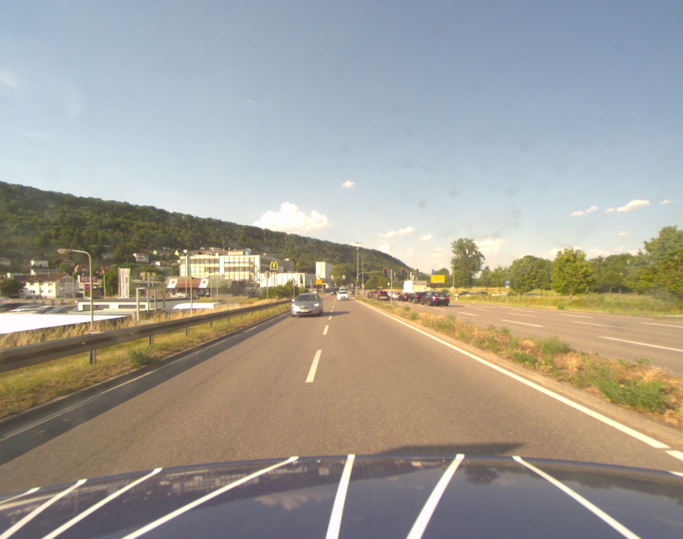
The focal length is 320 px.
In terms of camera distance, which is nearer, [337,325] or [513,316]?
[337,325]

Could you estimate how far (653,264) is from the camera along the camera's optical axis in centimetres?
3463

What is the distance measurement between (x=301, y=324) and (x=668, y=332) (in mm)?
15543

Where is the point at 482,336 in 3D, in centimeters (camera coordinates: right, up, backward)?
(401, -193, -894)

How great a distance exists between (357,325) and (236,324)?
18.4ft

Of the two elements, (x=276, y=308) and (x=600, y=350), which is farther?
(x=276, y=308)

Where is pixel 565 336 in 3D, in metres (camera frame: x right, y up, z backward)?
(7.60, -2.30, -10.52)

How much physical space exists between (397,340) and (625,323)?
14455 millimetres

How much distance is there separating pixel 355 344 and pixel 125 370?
581 centimetres

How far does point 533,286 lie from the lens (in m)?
61.0

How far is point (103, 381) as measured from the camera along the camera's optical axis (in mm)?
5929

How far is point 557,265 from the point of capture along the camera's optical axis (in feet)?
159

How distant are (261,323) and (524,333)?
11868 millimetres

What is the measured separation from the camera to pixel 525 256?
6364 centimetres

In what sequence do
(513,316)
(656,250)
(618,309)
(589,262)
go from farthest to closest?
(589,262) > (656,250) > (618,309) > (513,316)

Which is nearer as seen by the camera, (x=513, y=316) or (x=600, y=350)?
(x=600, y=350)

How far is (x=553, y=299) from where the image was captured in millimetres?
36439

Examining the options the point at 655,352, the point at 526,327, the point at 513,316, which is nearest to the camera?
the point at 655,352

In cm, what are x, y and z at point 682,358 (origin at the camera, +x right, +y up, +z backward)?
(793, -208, -709)

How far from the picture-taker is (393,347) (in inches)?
350

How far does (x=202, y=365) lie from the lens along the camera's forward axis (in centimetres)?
758

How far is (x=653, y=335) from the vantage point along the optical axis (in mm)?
11269

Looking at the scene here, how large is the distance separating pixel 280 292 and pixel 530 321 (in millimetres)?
32712
